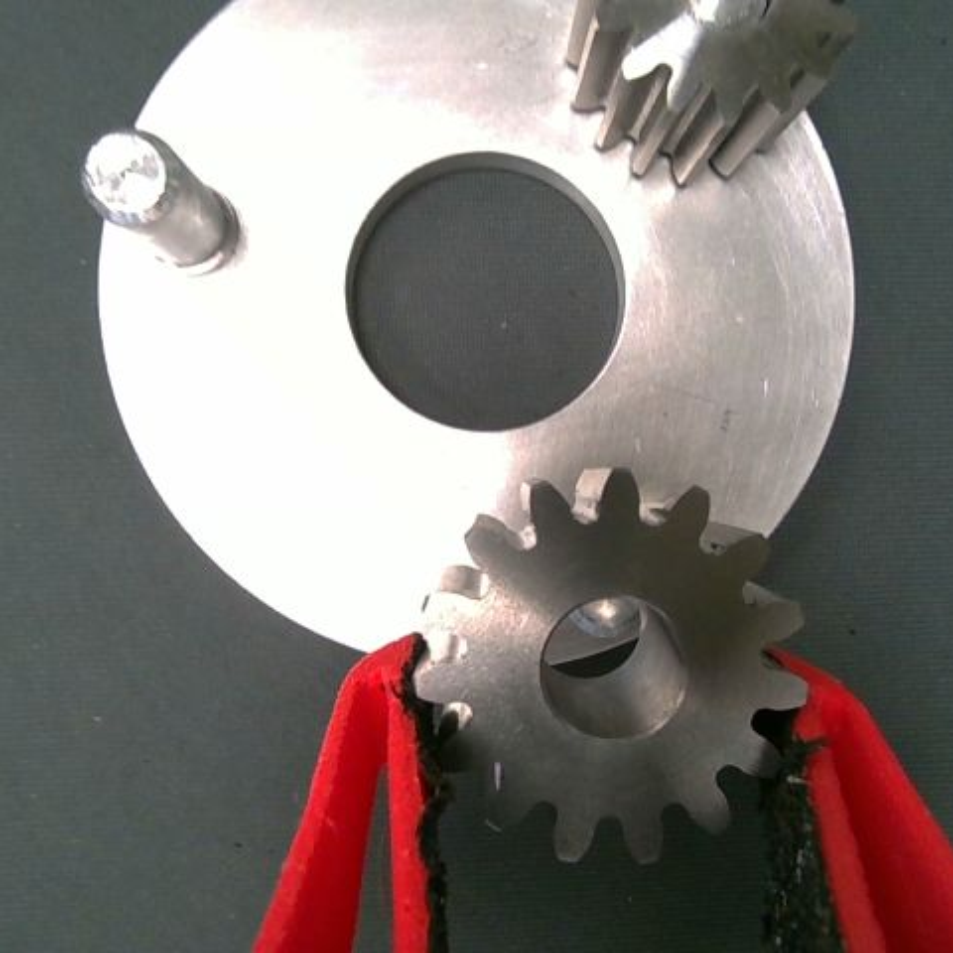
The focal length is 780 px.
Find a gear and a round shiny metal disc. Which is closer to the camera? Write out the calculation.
Gear: pixel (626, 743), depth ≈ 8.0 cm
Round shiny metal disc: pixel (320, 491), depth ≈ 13.3 cm
Comparison: 8.0 < 13.3
Closer to the camera: gear
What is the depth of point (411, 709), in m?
0.080
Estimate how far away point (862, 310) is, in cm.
14.5
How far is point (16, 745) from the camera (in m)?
0.136
